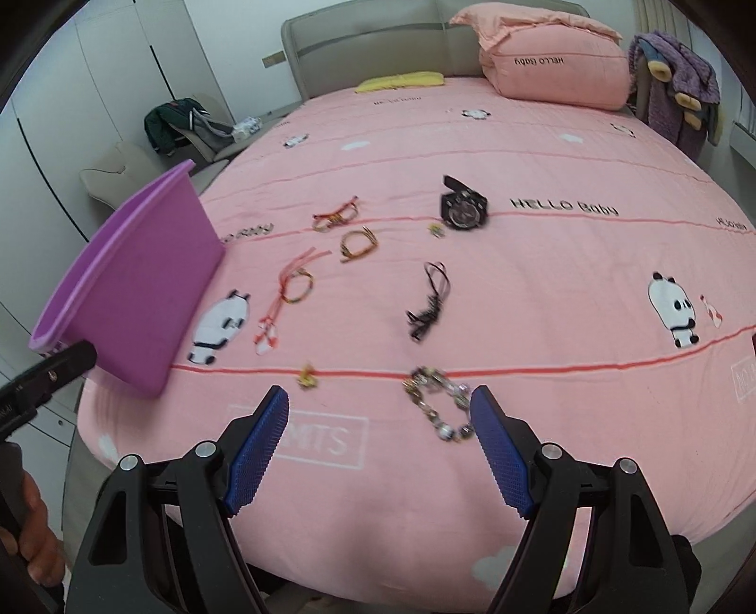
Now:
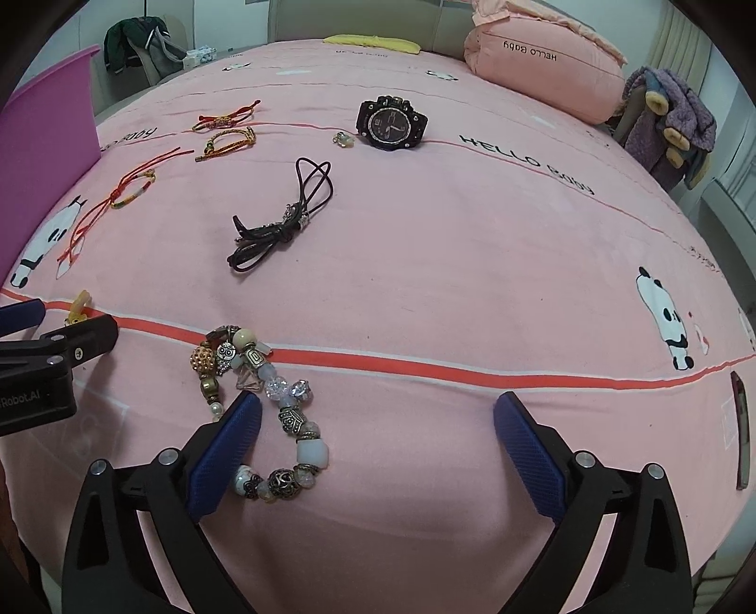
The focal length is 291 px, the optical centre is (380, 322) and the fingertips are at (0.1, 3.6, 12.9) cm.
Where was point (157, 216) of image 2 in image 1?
[336, 308]
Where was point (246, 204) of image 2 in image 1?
[403, 298]
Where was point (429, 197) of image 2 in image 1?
[502, 272]
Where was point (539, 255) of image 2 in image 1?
[571, 296]
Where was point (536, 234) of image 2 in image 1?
[570, 280]
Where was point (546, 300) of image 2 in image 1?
[575, 326]
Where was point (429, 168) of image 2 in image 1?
[498, 247]
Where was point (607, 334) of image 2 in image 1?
[616, 337]
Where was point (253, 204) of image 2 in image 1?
[407, 297]
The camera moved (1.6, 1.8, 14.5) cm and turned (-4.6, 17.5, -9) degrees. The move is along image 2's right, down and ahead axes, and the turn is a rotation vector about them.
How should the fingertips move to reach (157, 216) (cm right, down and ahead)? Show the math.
Match in image 1: (336, 308)
Lens distortion: too large to triangulate
Depth by eye ≈ 14.4 cm
Right of the camera ≈ -15.0 cm
Down from the camera ≈ -7.2 cm
From the fingertips = (right, down, depth) - fingertips = (-15.0, -7.2, 14.4) - (0.1, 3.6, 12.9) = (-15.1, -10.8, 1.5) cm
Would the fingertips close on that exact spot? no
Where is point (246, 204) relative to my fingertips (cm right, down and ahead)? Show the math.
Match in image 1: (403, 298)
Lens distortion: too large to triangulate
Depth by eye ≈ 15.5 cm
Right of the camera ≈ -8.2 cm
Down from the camera ≈ -7.2 cm
From the fingertips = (right, down, depth) - fingertips = (-8.2, -7.2, 15.5) - (0.1, 3.6, 12.9) = (-8.3, -10.8, 2.6) cm
Would the fingertips close on that exact spot? no
